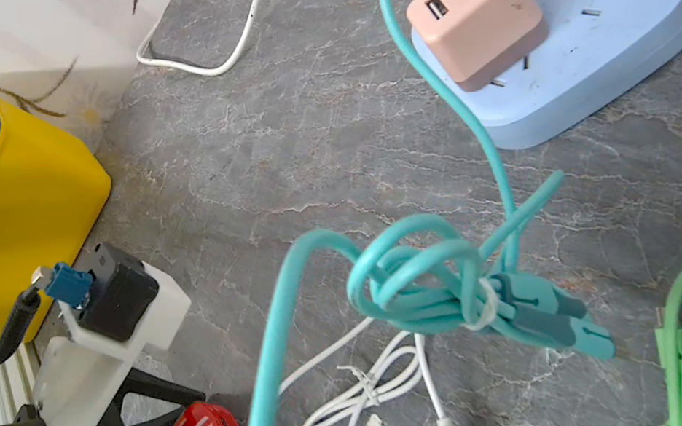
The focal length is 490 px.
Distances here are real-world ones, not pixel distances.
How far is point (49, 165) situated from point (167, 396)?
27.8 centimetres

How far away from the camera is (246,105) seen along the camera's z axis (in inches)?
15.65

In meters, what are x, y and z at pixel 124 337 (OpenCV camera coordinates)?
(-0.094, 0.050, 0.200)

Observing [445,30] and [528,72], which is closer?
[445,30]

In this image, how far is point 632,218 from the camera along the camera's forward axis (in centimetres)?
22.5

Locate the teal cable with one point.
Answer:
(264,397)

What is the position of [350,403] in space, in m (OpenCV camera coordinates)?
(0.002, 0.091, 0.264)

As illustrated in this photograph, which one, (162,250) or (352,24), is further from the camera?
(162,250)

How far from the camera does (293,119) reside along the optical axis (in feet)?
1.175

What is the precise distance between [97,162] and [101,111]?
136mm

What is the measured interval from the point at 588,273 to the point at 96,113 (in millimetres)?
585

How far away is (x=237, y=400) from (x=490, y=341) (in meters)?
0.157

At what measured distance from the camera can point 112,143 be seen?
0.529m

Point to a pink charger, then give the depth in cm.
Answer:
[476,11], 20.3 cm

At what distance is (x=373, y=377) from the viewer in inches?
10.20

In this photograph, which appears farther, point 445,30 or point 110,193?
point 110,193

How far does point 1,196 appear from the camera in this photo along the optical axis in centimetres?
41.1

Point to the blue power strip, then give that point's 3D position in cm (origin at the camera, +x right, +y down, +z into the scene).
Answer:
(624, 22), at (10.7, -7.0, 21.9)

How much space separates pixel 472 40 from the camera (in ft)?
0.701

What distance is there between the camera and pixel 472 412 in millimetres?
233
